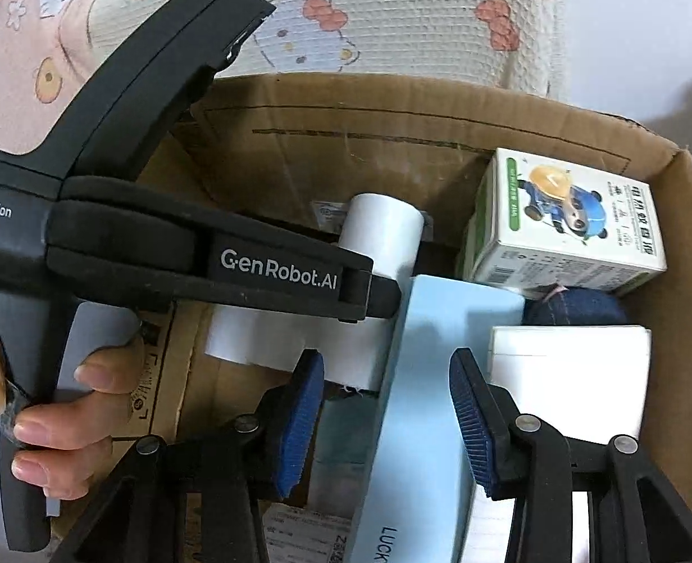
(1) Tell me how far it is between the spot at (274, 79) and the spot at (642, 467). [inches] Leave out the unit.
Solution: 8.1
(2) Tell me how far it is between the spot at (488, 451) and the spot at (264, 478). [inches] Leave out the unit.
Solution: 2.0
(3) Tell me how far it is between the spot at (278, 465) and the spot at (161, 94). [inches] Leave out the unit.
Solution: 4.7
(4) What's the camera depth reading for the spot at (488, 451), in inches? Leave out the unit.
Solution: 2.7
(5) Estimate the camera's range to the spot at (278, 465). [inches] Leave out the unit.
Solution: 2.7
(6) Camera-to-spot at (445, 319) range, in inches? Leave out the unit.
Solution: 6.6
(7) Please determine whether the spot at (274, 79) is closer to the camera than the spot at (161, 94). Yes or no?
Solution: no
